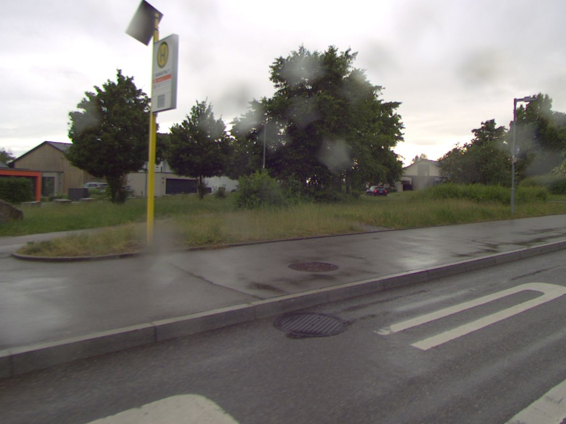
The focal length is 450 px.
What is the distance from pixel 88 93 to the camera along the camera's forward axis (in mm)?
22503

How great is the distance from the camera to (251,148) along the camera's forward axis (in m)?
22.5

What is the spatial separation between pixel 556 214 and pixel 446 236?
10874 millimetres

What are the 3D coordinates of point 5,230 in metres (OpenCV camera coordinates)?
(-7.23, 0.45, 12.01)

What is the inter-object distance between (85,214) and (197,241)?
28.7ft

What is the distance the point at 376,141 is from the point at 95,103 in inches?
672

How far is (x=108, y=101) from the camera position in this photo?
2247cm

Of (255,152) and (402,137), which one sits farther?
(402,137)

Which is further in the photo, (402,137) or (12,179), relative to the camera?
(402,137)

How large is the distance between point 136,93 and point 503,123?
5349cm

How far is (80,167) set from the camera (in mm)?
22797

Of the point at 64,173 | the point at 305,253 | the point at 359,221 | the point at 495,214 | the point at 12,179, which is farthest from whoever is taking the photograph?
the point at 64,173

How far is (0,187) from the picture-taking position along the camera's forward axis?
2901 cm

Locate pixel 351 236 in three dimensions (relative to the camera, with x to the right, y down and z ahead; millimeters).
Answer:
(1635, 541, 10727)

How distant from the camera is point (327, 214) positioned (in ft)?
46.5

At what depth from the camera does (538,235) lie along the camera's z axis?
37.0 ft

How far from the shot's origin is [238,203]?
1589cm

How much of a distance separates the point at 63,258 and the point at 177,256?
170 cm

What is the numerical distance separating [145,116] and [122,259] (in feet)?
56.3

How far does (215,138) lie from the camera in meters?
32.1

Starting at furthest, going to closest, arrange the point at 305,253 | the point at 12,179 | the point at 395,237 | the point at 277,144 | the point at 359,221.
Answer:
the point at 12,179, the point at 277,144, the point at 359,221, the point at 395,237, the point at 305,253

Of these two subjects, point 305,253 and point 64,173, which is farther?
point 64,173

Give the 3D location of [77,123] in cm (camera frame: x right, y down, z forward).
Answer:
(-1017, -426, 2250)
